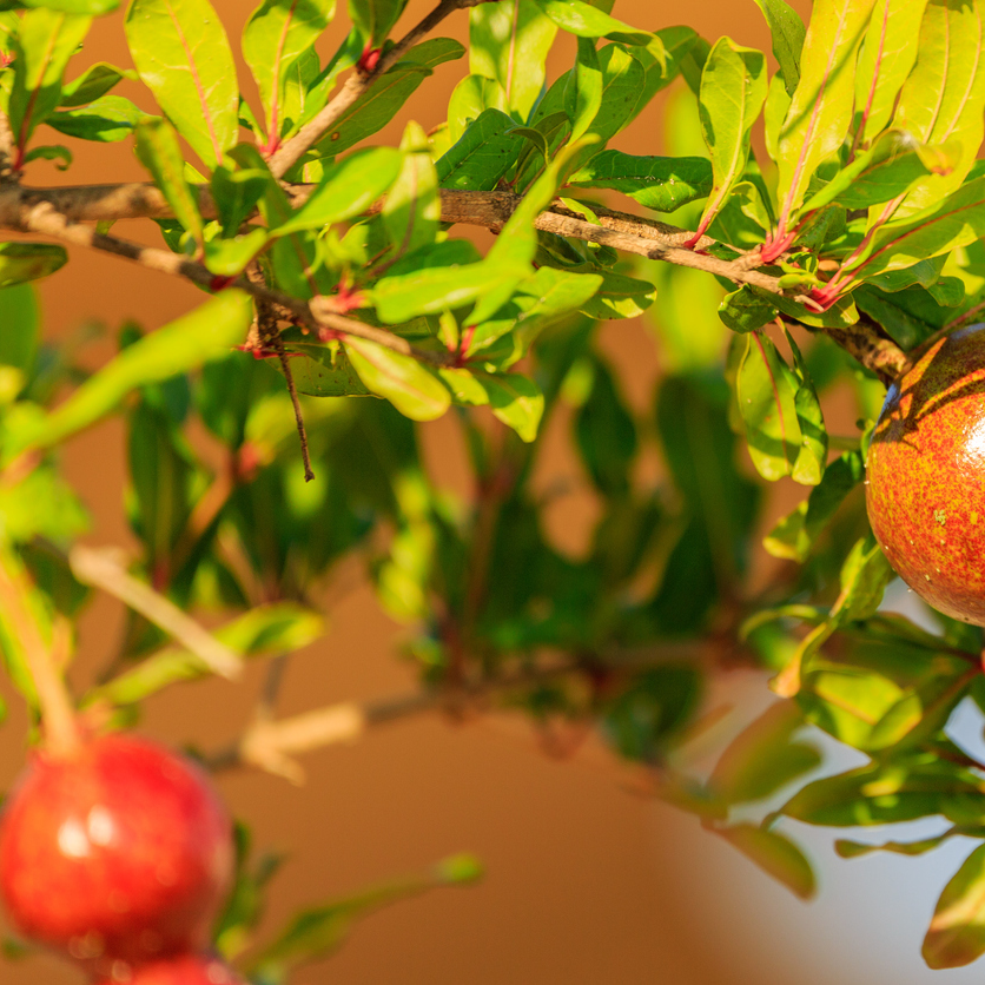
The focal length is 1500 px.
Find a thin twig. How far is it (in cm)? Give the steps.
Pixel: (153, 607)
Endpoints: (73, 548), (240, 672)
Span in the image = sqrt((240 - 73)^2 + (672 - 548)^2) = 208 px
Actual span: about 3.0 cm
Distance = focal length * actual span / span in the image = 1500 * 3.0 / 208 = 21.6 cm
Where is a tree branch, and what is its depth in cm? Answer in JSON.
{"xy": [456, 213], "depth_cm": 26.6}
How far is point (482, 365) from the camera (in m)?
0.255
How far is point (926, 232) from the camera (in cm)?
25.8
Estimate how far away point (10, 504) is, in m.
0.216
